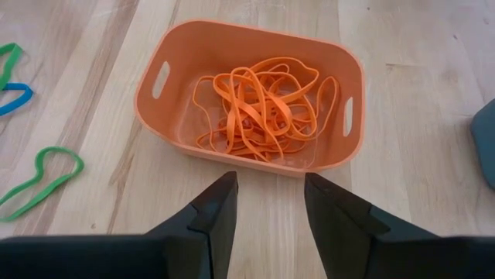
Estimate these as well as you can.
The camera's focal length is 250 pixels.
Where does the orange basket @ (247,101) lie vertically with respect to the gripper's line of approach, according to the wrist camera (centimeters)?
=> 1.2 cm up.
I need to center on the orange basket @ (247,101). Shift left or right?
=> Left.
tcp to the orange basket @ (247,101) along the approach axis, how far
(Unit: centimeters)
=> Roughly 11.5 cm.
